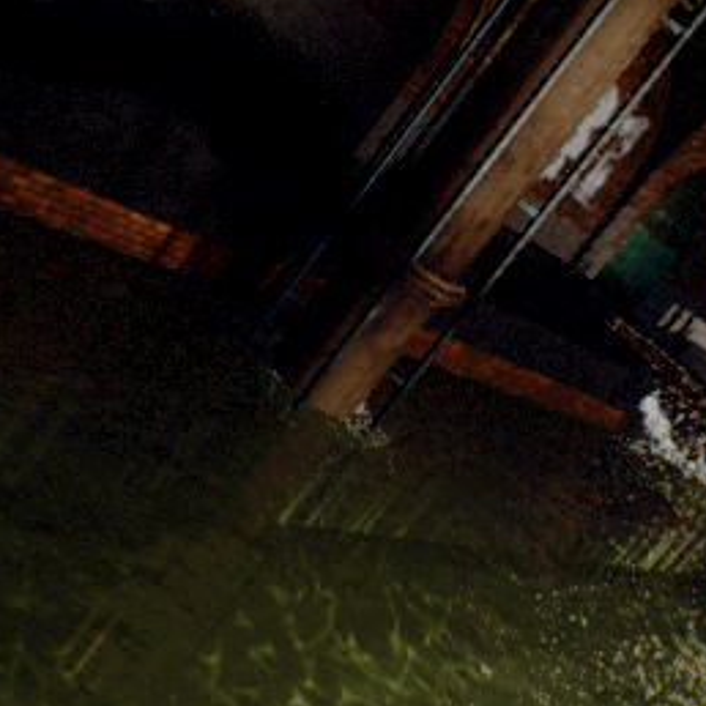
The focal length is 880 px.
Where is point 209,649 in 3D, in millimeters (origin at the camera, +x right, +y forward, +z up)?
(-1628, 11191, -3424)

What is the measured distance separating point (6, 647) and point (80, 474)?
1987 mm

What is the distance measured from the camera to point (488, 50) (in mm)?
11789

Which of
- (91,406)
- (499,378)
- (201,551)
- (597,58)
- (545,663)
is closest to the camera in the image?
(597,58)

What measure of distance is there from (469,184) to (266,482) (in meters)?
3.58

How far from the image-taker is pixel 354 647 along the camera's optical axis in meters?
13.0

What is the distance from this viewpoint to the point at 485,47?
38.8ft

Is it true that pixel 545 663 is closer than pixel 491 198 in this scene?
No

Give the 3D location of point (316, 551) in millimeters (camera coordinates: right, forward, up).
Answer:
(-455, 13345, -2778)

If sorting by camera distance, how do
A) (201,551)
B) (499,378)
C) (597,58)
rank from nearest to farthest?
1. (597,58)
2. (201,551)
3. (499,378)

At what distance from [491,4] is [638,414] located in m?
8.29

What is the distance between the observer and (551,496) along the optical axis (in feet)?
54.4

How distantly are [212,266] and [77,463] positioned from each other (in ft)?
9.70

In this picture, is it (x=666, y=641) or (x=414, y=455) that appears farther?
(x=666, y=641)

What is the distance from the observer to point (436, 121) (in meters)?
12.2

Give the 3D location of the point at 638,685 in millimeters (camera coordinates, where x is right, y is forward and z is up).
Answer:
(5813, 18106, -6507)

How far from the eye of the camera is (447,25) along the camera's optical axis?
37.7ft

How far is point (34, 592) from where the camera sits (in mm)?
9932

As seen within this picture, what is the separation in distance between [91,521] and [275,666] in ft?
9.89

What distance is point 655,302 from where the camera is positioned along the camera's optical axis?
19344 millimetres

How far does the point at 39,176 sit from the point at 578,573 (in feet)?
48.4

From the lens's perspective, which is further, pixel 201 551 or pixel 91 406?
pixel 91 406

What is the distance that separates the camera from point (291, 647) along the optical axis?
12.2m
